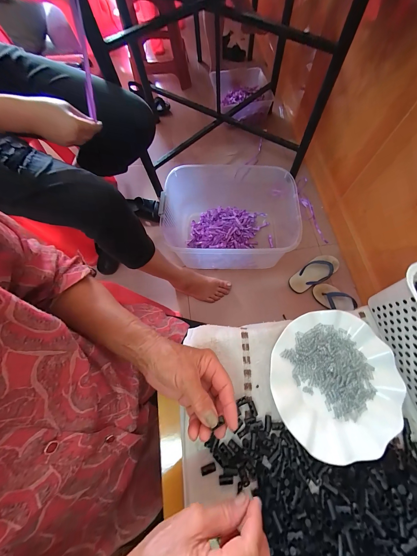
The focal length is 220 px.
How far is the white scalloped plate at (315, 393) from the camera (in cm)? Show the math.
Edge pixels: (338, 310), (338, 466)
Real span ~ 22.7 cm
Span in the image = 466 - 310 = 156 px
Distance from the camera = focal length * real span / span in the image = 220 * 22.7 / 156 = 32.0 cm
